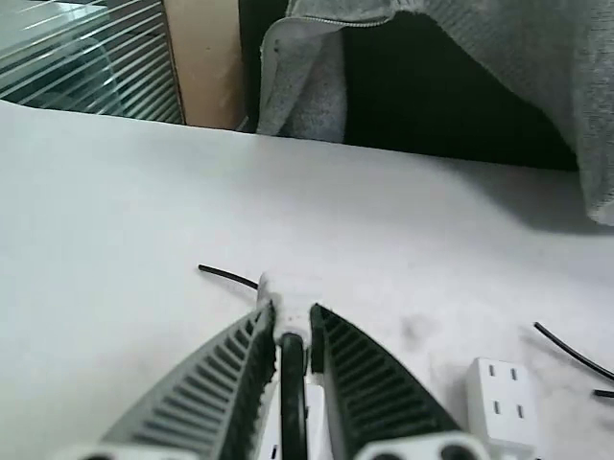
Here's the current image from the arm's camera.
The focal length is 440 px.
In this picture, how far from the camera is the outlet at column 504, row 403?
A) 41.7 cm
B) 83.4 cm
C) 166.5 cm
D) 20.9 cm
D)
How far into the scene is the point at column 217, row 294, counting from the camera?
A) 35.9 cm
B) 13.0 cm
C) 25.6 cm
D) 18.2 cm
C)
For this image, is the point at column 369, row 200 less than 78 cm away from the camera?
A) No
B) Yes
B)
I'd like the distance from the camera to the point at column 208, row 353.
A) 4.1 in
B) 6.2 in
A)
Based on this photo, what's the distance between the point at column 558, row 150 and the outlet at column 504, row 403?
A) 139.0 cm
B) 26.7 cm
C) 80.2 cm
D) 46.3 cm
B)
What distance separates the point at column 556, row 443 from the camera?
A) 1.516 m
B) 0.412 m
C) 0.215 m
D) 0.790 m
C)
